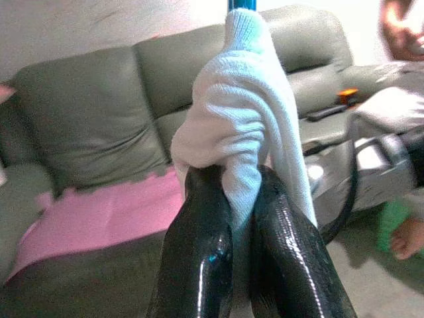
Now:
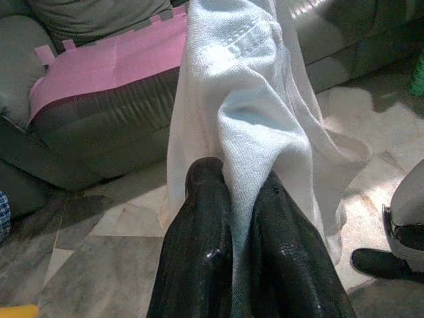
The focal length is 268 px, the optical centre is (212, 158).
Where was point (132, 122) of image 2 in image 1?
[116, 279]
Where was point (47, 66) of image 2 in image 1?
[42, 212]
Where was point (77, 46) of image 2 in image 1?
[76, 190]
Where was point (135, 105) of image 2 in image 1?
[122, 262]
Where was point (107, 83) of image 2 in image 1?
[99, 241]
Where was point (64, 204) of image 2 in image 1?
out of view
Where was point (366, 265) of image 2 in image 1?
out of view
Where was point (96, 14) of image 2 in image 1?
[98, 166]
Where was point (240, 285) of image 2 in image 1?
on the gripper
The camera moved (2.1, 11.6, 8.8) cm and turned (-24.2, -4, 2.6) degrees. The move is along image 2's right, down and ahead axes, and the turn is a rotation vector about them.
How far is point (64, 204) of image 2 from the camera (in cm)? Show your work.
In image 1: out of view, so can't triangulate
Depth by eye ≈ 101.7 cm
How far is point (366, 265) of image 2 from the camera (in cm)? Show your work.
In image 1: out of view, so can't triangulate
Depth by eye ≈ 64.4 cm
